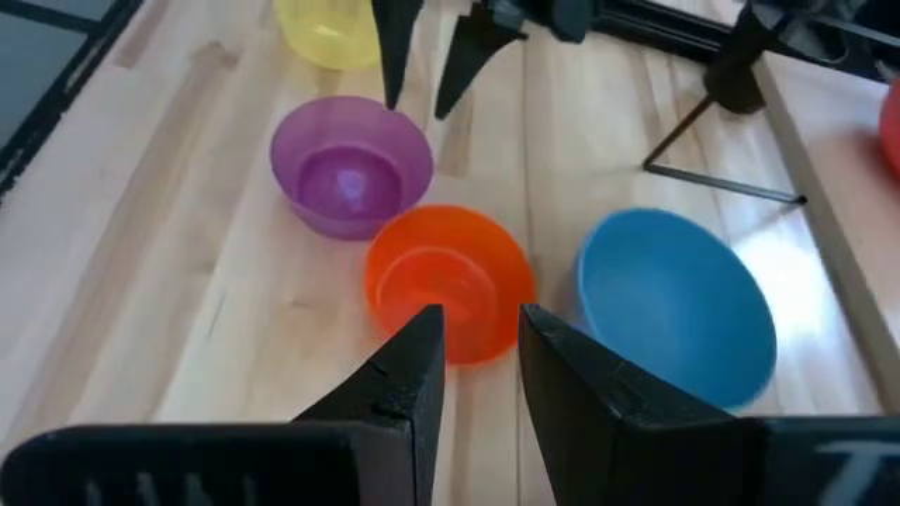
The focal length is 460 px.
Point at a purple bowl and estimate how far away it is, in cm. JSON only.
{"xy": [352, 153], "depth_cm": 39.3}
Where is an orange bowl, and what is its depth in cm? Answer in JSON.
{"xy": [445, 260], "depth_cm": 36.0}
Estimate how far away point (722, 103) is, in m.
0.561
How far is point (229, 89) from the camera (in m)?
0.394
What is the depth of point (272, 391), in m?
0.289
